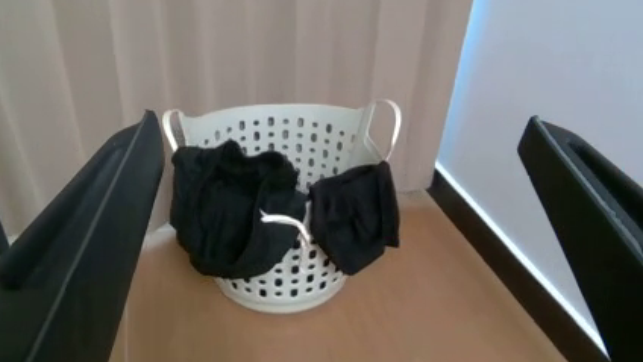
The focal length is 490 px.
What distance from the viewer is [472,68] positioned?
1173 millimetres

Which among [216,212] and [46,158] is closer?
[216,212]

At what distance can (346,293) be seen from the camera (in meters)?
1.121

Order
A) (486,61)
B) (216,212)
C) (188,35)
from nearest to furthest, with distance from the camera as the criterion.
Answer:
(216,212)
(188,35)
(486,61)

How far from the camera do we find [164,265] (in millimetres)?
1153

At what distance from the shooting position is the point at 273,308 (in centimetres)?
103.1

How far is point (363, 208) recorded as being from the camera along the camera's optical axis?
88.1 centimetres

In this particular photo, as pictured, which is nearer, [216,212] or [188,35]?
[216,212]

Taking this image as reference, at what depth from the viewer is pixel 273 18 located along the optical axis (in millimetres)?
1009

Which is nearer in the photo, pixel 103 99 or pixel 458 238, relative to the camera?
pixel 103 99

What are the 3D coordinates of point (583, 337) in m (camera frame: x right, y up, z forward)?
(0.502, -0.299, 0.966)

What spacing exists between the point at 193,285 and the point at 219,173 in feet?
1.273

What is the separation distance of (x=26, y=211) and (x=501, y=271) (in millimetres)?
1091

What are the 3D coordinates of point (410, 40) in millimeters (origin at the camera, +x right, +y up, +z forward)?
(205, 327, 1128)

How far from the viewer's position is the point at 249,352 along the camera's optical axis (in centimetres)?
98.0

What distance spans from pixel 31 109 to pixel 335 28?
2.124ft

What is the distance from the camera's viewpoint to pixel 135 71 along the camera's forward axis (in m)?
0.965

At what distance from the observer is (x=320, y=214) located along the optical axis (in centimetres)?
83.6

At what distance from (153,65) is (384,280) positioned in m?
0.701

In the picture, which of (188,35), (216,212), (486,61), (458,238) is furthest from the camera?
(458,238)

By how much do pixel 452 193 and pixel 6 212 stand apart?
1096mm

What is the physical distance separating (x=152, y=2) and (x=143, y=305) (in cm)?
62.9

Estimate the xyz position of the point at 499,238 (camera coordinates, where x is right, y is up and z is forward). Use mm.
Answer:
(418, -134, 1170)
